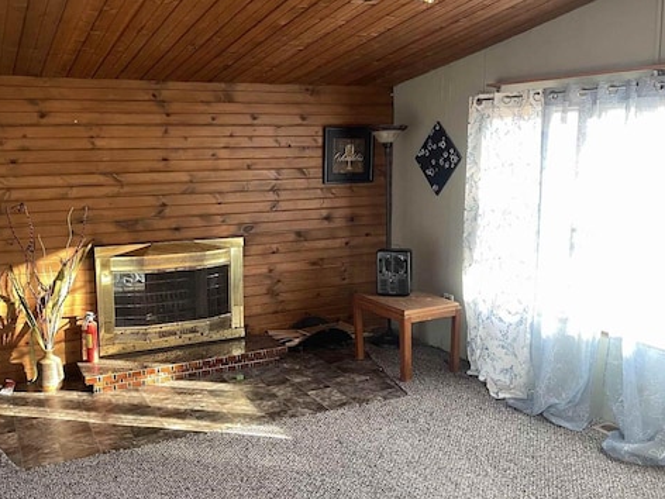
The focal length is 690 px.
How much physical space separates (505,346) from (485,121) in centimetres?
144

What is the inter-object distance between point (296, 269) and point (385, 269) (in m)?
0.84

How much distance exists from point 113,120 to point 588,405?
347cm

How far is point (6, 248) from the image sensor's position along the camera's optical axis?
4.39 meters

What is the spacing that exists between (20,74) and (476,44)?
9.68 feet

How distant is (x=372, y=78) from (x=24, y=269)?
2.89m

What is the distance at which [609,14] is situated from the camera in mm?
3901

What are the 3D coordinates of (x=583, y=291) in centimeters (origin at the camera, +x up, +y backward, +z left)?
(-23, -401, -142)

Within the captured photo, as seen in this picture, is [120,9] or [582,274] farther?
[582,274]

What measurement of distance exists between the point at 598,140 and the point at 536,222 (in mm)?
639

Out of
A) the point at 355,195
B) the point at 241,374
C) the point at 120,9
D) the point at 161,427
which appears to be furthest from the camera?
the point at 355,195

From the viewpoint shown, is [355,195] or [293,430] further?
[355,195]

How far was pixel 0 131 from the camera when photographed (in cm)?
424

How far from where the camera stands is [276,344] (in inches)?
202

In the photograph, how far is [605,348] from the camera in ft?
13.3

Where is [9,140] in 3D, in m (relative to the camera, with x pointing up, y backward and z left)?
(0.70, -4.28, 2.07)

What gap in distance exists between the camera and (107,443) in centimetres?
366

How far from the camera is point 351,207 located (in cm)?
570

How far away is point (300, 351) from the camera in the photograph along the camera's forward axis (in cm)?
526

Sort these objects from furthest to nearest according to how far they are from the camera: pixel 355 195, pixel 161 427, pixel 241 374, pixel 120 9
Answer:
1. pixel 355 195
2. pixel 241 374
3. pixel 161 427
4. pixel 120 9

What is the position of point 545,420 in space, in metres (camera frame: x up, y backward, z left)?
(-1.00, -4.14, -1.24)

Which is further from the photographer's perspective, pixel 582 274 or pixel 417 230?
pixel 417 230

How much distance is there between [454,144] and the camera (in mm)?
5058
